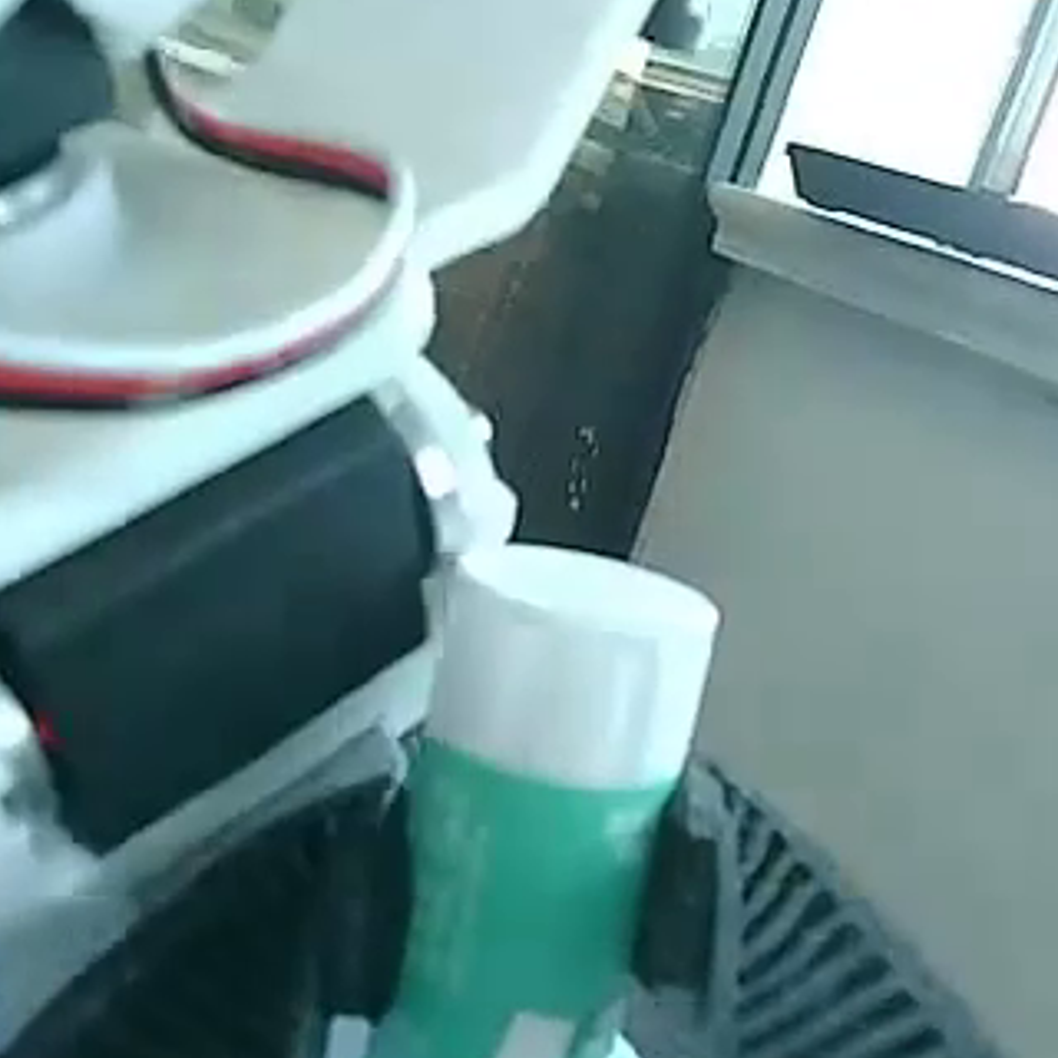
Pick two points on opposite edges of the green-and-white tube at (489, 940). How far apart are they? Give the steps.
Actual span ≈ 1.8 cm
Edges: (411, 923), (628, 971)
Apparent span = √((628 − 411)² + (971 − 923)²) = 222 px
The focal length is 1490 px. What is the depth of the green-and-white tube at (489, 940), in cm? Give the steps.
Distance = focal length × actual span / apparent span = 1490 × 1.8 / 222 = 12.1 cm
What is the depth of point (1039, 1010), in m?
0.51
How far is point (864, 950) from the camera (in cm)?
10.4
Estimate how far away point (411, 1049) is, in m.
0.12
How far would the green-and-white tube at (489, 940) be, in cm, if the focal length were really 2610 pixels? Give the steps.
Distance = focal length × actual span / apparent span = 2610 × 1.8 / 222 = 21.2 cm
